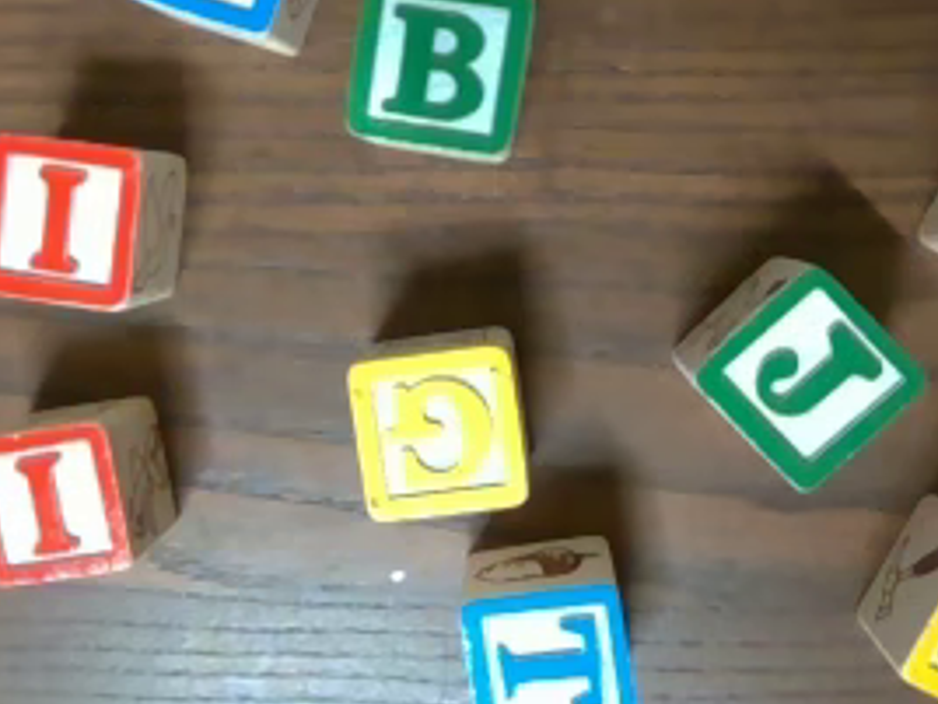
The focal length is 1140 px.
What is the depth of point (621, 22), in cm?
22.6
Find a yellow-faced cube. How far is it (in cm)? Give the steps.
Location: (432, 387)
Edge pixels: (427, 337), (449, 514)
Span in the image = sqrt((449 - 427)^2 + (514 - 337)^2) = 178 px
Physical span ≈ 3.3 cm
Distance = focal length * physical span / span in the image = 1140 * 3.3 / 178 = 21.1 cm
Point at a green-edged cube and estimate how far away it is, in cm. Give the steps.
Location: (442, 64)
Edge pixels: (360, 52), (522, 77)
Span in the image = sqrt((522 - 360)^2 + (77 - 52)^2) = 164 px
Physical span ≈ 2.9 cm
Distance = focal length * physical span / span in the image = 1140 * 2.9 / 164 = 20.2 cm
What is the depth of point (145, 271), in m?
0.22
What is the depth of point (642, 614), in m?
0.24
